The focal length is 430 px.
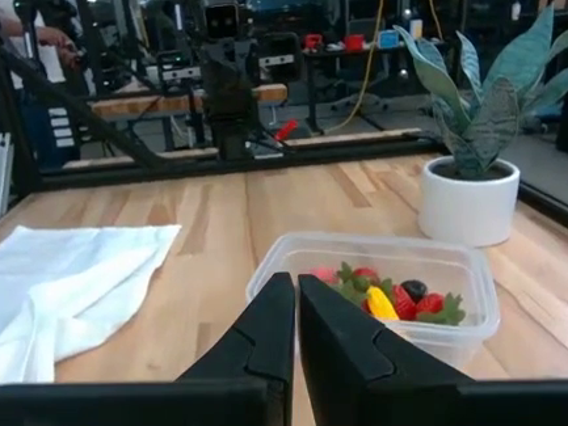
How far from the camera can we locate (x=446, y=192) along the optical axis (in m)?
0.465

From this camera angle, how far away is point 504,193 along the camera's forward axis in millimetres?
463

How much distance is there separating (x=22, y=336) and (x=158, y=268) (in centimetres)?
15.0

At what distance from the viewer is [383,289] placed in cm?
34.8

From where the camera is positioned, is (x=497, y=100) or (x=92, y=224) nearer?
(x=497, y=100)

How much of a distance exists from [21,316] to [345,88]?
4884 millimetres

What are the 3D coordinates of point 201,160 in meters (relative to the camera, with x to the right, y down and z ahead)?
(-0.149, -0.094, 0.764)

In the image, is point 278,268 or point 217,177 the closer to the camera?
point 278,268

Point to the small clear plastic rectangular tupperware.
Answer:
(487, 316)

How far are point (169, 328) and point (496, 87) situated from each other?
1.244 feet

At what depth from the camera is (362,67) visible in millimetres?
4823

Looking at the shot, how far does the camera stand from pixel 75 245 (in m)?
0.516

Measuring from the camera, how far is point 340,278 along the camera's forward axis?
0.372 meters

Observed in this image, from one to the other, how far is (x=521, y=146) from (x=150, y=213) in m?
3.986

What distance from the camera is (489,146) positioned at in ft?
1.494

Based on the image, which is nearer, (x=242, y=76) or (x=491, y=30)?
(x=242, y=76)

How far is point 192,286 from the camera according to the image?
426 mm

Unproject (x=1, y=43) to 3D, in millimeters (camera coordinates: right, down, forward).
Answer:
(-425, -255, 623)
